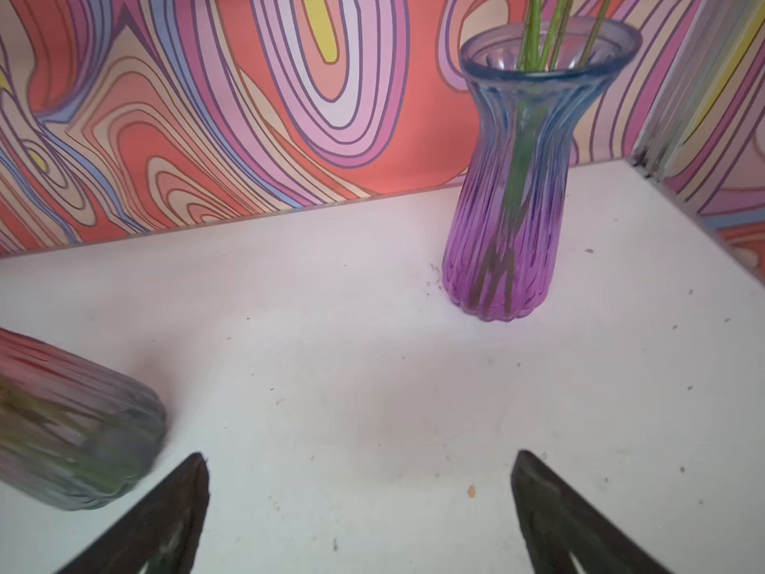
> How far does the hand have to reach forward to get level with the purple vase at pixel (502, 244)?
The purple vase at pixel (502, 244) is 203 mm ahead.
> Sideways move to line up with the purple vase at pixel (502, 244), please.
About 133 mm to the right, I think.
